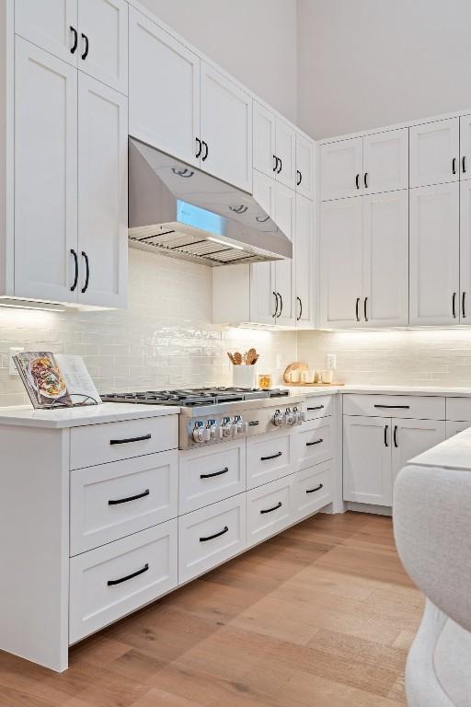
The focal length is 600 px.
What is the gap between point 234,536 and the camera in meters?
3.24

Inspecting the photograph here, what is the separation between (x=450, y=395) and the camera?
414 cm

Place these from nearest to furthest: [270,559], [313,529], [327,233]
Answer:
1. [270,559]
2. [313,529]
3. [327,233]

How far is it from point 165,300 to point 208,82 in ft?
4.37

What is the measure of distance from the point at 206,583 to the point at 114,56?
2.66 metres

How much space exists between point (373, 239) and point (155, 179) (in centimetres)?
233

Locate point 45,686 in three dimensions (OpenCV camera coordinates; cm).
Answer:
(-66, 115, 209)

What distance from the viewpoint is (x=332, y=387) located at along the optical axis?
4.70 m

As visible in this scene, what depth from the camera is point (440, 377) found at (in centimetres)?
475

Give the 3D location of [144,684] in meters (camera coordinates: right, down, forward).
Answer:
(-0.32, 1.16, 2.11)

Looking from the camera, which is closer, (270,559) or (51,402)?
(51,402)

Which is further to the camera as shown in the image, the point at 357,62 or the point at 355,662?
the point at 357,62

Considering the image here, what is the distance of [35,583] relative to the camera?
2248 millimetres

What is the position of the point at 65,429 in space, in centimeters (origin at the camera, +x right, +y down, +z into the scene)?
(-62, 28, 221)

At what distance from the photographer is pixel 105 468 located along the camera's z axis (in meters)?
2.39

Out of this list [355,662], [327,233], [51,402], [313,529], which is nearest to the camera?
[355,662]

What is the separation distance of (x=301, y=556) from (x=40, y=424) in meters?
1.91

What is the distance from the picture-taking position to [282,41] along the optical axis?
5422mm

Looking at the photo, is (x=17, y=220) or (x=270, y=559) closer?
(x=17, y=220)

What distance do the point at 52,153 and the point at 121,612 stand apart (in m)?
1.97

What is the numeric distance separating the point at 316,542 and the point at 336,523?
506 mm

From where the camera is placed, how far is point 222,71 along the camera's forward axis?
373 centimetres

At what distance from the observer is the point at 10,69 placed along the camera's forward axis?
241cm
